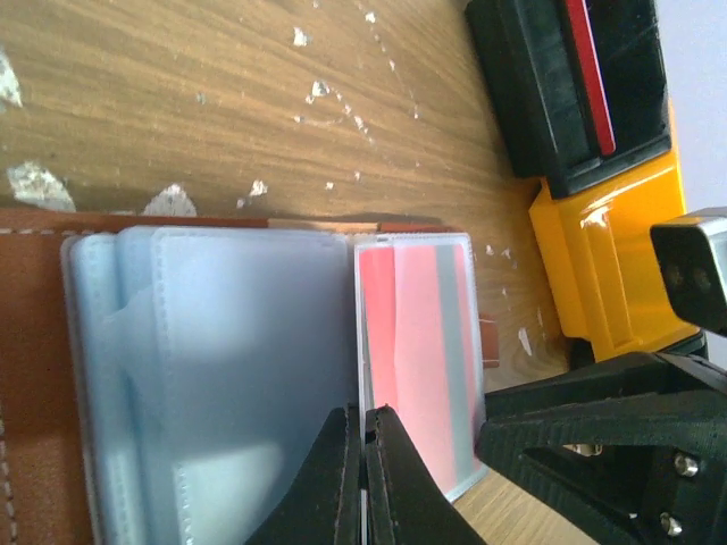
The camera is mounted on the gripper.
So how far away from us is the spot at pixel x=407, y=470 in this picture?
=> 6.6 cm
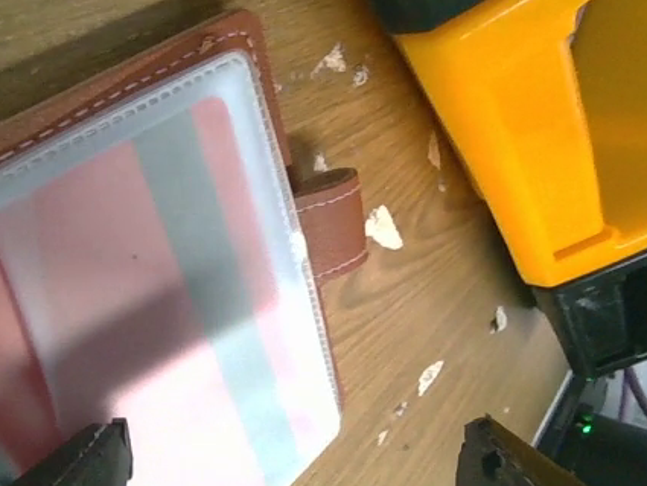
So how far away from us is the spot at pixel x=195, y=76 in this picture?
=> 8.9 cm
